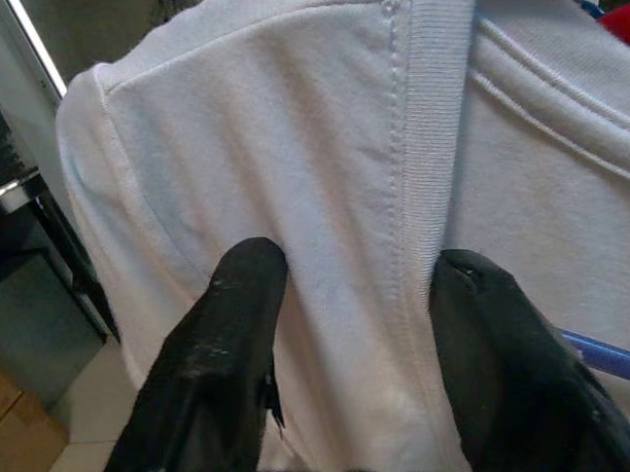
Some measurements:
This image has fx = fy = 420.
pixel <325, 356> depth estimate = 11.2cm
the white cloth seen at <346, 190> z distance from camera = 10.4cm
measured distance pixel <244, 97> to the white cloth seen at <346, 190> = 3.4cm
pixel <244, 97> z distance from camera = 10.1cm
camera depth of pixel <423, 209> = 9.5cm
further back: pixel <188, 144> or pixel <18, 415> = pixel <18, 415>
